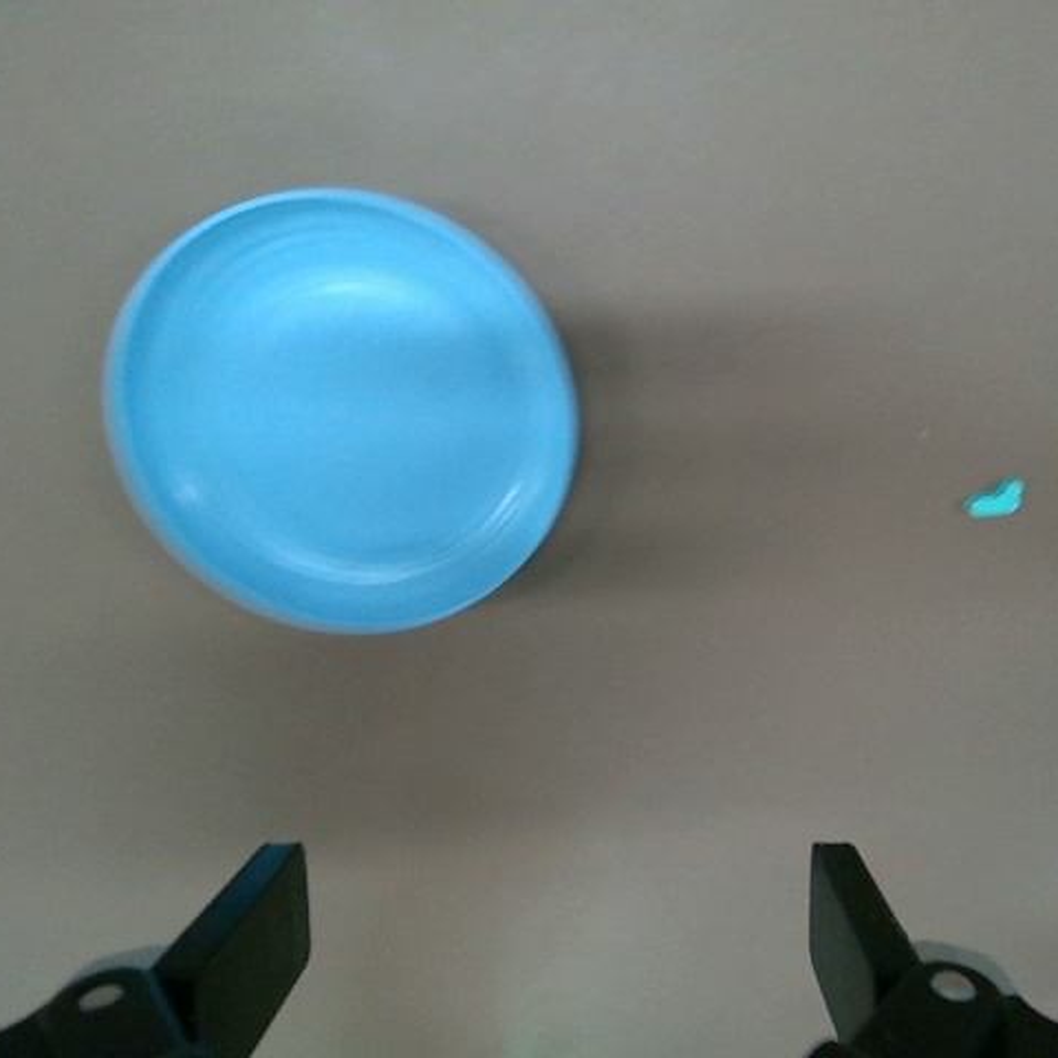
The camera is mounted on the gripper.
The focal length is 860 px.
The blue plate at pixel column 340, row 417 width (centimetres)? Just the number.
19.7
